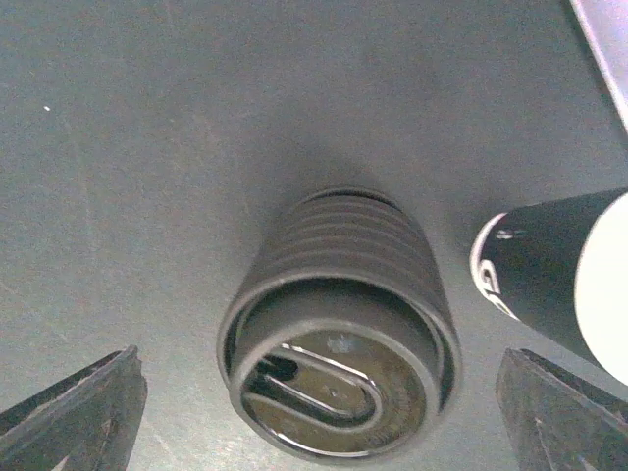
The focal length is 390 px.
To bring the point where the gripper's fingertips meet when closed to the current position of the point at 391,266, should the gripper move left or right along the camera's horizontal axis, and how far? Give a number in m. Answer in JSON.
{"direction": "right", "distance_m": 0.025}

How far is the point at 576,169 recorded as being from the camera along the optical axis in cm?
23.7

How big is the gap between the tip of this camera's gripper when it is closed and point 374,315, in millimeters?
32

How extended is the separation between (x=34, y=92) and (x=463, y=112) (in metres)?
0.24

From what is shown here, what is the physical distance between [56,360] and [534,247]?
0.823ft

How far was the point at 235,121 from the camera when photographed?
0.21 meters

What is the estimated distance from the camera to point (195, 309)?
0.22m

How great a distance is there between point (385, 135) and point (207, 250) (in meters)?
0.12

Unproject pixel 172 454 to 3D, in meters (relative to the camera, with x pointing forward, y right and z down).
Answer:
(0.219, -0.079, 0.126)

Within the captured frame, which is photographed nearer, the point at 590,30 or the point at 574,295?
the point at 574,295

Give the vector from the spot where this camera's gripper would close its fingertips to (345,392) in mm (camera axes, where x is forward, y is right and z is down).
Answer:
(39, 10, 22)

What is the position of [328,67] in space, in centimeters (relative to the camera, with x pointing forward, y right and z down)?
(21.8, 1.0, -9.7)

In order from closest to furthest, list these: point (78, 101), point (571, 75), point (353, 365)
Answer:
point (353, 365) → point (78, 101) → point (571, 75)

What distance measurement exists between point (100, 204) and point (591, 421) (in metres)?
0.22

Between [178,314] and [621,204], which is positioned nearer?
[621,204]

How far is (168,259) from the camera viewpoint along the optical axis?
21.4 cm

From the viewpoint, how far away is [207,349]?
0.22 metres

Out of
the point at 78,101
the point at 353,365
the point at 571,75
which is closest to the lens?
the point at 353,365

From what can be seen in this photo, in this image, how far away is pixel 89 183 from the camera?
207mm

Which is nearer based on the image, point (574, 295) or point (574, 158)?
point (574, 295)

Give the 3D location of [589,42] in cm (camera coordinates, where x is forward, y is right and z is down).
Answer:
(23.8, 17.5, -12.2)

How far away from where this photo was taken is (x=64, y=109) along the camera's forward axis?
0.20 meters

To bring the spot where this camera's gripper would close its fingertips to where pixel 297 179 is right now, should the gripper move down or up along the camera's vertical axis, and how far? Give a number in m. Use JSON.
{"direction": "up", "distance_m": 0.066}

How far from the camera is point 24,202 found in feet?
0.67

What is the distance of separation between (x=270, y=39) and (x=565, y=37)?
0.592ft

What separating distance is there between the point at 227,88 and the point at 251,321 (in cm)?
13.9

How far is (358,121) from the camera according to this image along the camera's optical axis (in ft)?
0.73
